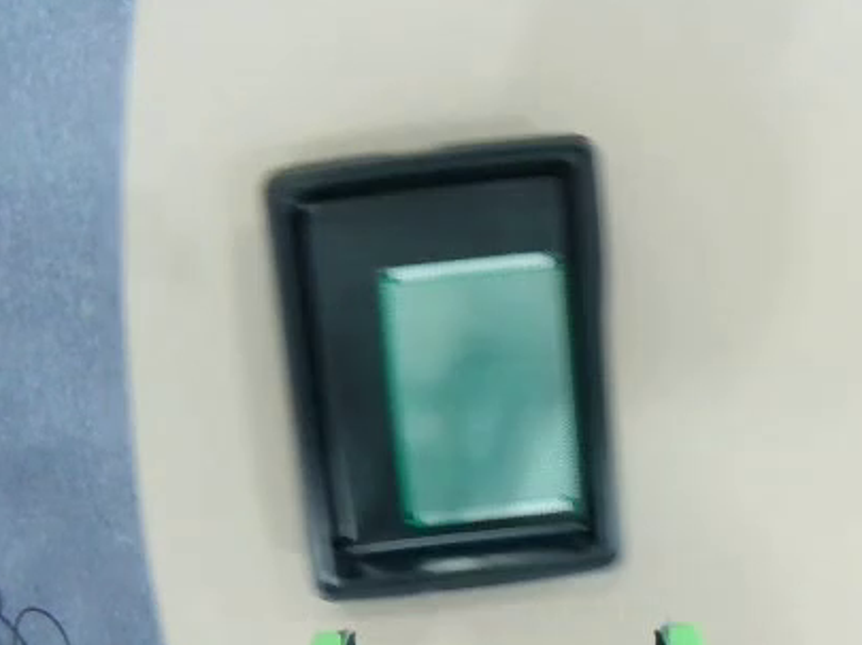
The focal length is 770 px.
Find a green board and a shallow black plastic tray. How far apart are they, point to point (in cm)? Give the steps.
Green board: pixel (475, 331), depth ~ 33.8 cm
Shallow black plastic tray: pixel (518, 194), depth ~ 32.5 cm
Gap across the image ~ 6.2 cm
Depth gap = 33.8 - 32.5 = 1.3 cm
Straight-line distance = sqrt(gap across the image**2 + depth gap**2) = sqrt(6.2**2 + 1.3**2) = 6.3 cm
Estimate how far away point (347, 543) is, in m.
0.352
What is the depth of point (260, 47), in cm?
30.9
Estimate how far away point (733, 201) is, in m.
0.334
